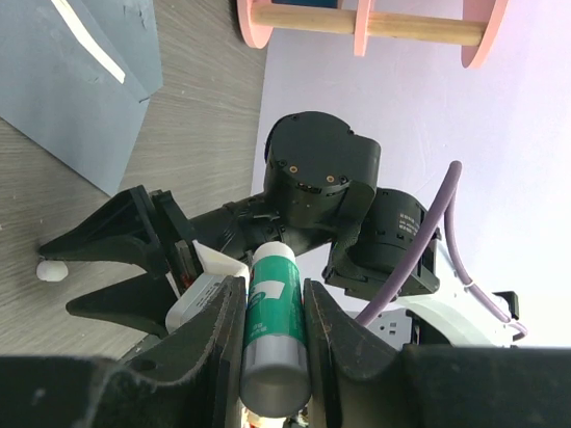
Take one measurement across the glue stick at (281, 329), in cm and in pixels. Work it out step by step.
True span ≈ 1.7 cm
Edges: (245, 329), (304, 329)
Span in pixels = 304 − 245 = 59 px
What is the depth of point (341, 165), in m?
0.238
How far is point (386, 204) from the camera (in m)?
0.312
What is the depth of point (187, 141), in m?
0.516
